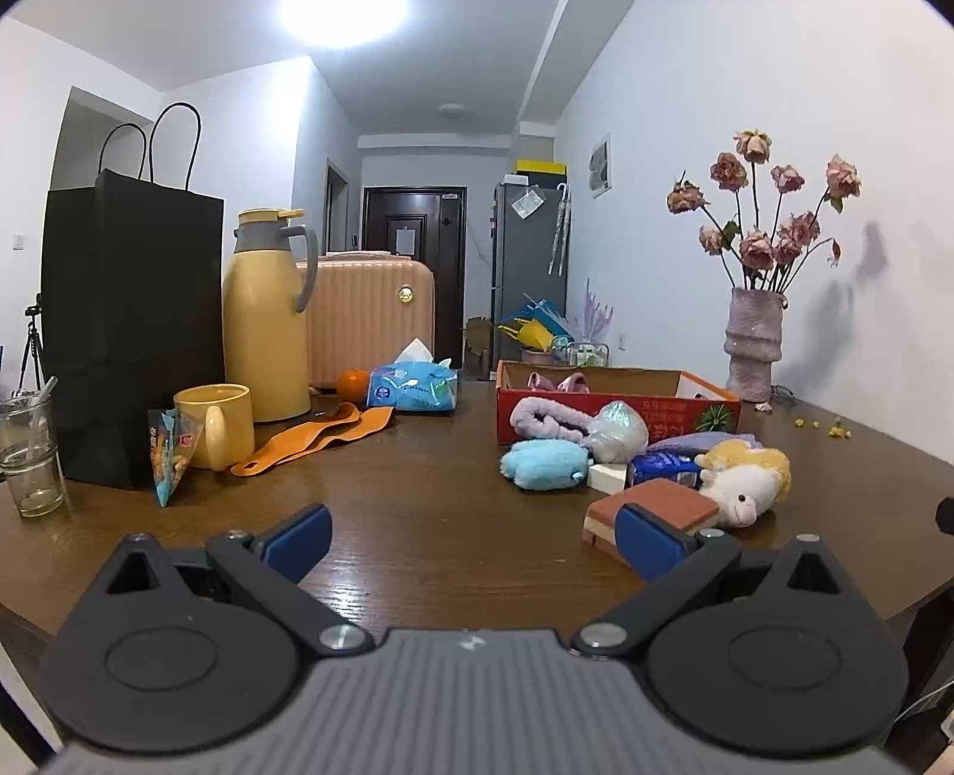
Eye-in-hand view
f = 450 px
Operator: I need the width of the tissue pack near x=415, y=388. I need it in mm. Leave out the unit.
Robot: 82
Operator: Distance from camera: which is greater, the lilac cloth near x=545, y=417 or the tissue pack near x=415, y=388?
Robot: tissue pack
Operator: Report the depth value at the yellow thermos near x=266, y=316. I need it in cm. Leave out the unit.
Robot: 57.0
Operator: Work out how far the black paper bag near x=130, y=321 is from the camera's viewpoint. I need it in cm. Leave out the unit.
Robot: 35.5
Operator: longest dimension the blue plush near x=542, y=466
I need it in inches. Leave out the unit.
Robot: 3.5
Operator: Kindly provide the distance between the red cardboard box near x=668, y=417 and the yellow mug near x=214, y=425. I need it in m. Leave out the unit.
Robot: 0.521
